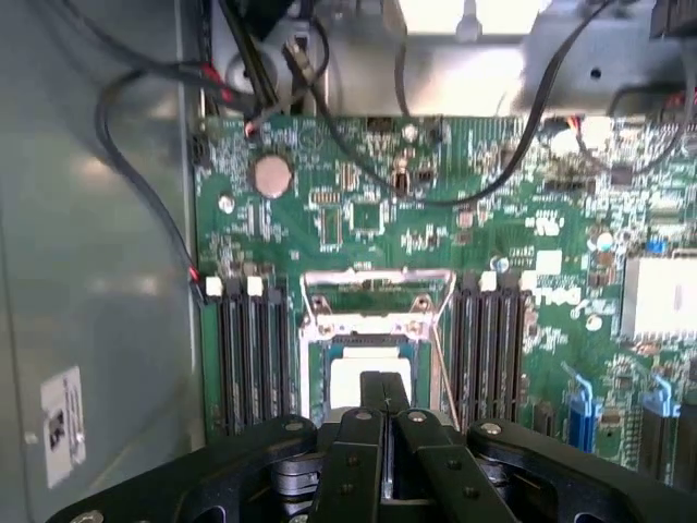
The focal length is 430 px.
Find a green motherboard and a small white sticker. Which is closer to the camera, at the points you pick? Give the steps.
Green motherboard: at (516, 275), depth ≈ 21.0 cm
Small white sticker: at (61, 392), depth ≈ 12.3 cm
Comparison: 12.3 < 21.0
Closer: small white sticker
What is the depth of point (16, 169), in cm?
10.8
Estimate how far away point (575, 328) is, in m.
0.232
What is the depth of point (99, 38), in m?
0.117
